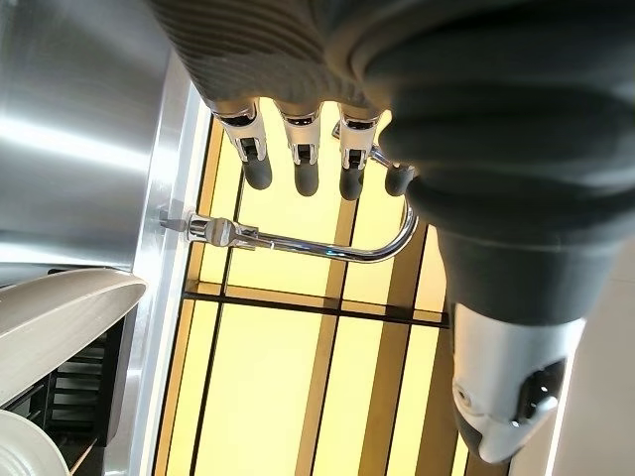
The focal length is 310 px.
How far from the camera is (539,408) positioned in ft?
0.22

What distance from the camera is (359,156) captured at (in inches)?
6.81

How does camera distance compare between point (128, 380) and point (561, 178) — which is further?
point (128, 380)

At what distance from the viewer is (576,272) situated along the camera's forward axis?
54mm

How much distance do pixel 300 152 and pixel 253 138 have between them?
1.20 inches

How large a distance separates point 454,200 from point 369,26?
0.03m

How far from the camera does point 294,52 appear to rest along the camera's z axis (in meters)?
0.07

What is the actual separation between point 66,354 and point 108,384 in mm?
187

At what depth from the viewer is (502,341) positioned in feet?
0.21

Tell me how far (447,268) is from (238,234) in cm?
41.1

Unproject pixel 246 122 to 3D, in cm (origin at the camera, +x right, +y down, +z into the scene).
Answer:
(-3.4, -5.9, 13.8)

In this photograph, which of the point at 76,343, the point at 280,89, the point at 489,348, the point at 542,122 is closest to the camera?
the point at 542,122

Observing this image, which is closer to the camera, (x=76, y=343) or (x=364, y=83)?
(x=364, y=83)

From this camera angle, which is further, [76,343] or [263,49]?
[76,343]

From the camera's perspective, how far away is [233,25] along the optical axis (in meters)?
0.07

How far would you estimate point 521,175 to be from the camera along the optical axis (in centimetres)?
5.0

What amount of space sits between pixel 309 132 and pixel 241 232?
1.078 ft

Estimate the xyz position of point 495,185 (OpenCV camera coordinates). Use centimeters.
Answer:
(2.9, -1.2, 5.3)

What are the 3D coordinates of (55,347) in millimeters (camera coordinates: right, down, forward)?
(-209, 71, 241)

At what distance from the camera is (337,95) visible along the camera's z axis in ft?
0.31

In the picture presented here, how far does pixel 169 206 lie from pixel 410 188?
0.45 meters

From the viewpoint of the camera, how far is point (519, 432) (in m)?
0.07

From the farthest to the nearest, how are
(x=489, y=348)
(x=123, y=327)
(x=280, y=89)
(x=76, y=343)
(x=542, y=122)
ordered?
(x=123, y=327) > (x=76, y=343) > (x=280, y=89) > (x=489, y=348) > (x=542, y=122)
